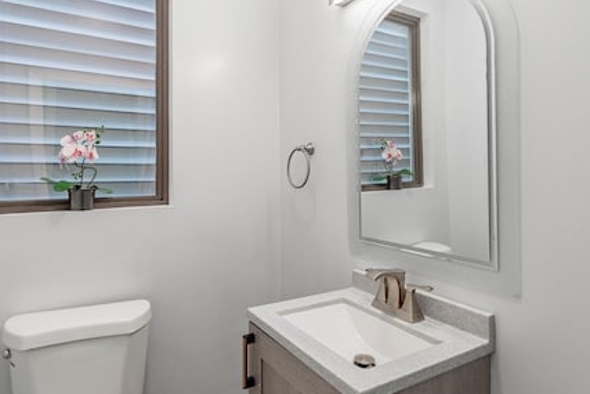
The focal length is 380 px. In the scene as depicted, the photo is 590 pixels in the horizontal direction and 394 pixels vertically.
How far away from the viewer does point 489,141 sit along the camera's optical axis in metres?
0.96

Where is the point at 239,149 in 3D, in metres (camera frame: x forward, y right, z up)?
(1.68, -0.25, 0.21)

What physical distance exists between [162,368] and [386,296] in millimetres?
967

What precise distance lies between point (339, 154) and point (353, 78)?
11.2 inches

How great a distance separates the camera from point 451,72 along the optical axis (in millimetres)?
1068

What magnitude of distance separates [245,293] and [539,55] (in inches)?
54.4

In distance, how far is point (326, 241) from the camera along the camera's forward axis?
5.04 ft

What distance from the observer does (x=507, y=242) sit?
3.12 feet

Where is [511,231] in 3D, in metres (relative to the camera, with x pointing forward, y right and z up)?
(0.94, 0.52, -0.08)

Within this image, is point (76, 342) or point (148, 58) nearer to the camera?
point (76, 342)

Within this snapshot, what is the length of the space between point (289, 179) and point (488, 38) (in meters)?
0.93

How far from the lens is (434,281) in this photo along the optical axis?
1138mm

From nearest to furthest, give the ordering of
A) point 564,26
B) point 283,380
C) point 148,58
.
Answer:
point 564,26 < point 283,380 < point 148,58

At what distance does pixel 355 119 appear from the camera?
1358mm

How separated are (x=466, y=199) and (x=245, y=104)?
3.36ft

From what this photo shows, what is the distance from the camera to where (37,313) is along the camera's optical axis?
1.27 m

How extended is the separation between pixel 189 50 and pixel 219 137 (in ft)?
1.24

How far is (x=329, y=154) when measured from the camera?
1.50 m

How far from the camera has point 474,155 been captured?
3.34 feet

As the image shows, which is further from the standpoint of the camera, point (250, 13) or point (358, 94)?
point (250, 13)

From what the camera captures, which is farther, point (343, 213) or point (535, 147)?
point (343, 213)

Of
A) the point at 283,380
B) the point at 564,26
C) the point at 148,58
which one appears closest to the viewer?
the point at 564,26

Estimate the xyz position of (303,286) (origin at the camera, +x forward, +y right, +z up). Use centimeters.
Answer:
(167, 3, -38)
